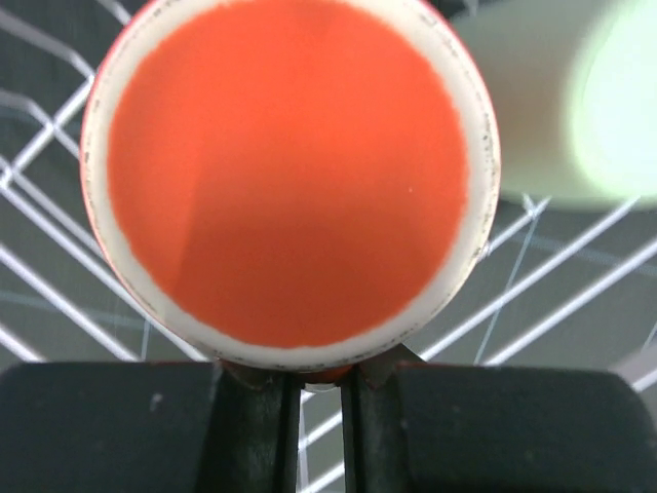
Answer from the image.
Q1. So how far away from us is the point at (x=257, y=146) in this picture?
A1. ~7.4 cm

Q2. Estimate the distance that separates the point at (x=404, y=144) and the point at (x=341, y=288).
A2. ~2.9 cm

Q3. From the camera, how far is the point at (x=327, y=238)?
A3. ~7.5 cm

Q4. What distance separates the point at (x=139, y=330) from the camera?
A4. ~24.6 cm

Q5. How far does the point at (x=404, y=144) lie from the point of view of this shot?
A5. ~7.4 cm

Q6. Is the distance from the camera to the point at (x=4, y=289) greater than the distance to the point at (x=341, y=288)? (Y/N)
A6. Y

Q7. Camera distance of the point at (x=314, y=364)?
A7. ~7.4 cm

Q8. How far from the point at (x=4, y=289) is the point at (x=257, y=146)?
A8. ~24.7 cm

